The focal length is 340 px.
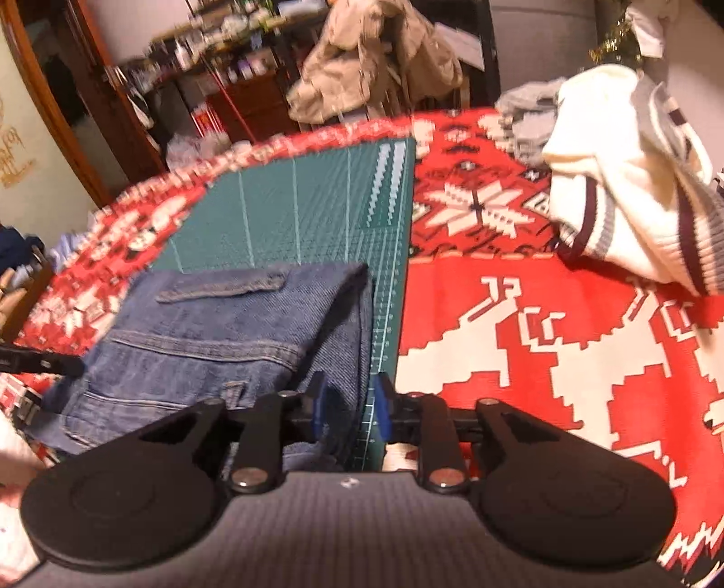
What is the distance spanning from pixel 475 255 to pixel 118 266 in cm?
43.7

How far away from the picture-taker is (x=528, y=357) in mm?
169

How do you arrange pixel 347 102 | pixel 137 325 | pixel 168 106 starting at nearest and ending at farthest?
pixel 137 325, pixel 347 102, pixel 168 106

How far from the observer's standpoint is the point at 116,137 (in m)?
2.078

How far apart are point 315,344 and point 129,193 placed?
2.238ft

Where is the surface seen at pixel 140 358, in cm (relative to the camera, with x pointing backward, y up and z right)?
(-20.9, -4.3, -15.3)

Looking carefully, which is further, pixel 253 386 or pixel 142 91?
pixel 142 91

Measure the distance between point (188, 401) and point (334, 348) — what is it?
0.091 meters

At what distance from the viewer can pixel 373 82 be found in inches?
33.04

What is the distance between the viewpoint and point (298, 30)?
124.1 cm

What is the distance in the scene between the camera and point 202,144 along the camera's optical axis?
1.804 m

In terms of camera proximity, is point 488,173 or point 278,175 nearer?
point 488,173

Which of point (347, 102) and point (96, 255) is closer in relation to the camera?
point (96, 255)

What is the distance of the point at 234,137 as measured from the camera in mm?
1782

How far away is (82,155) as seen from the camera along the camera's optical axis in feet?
4.478

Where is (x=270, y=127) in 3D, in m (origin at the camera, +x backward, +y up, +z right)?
(-1.700, 0.985, -0.450)

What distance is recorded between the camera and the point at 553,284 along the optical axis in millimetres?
195

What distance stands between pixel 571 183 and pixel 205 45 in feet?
6.620

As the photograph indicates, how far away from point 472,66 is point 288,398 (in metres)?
1.626

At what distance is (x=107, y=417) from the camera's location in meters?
0.181

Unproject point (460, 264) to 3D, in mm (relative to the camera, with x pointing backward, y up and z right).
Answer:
(-228, 25, 78)

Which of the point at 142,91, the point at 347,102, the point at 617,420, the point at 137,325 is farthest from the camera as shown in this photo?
the point at 142,91

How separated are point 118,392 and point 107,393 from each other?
15 mm
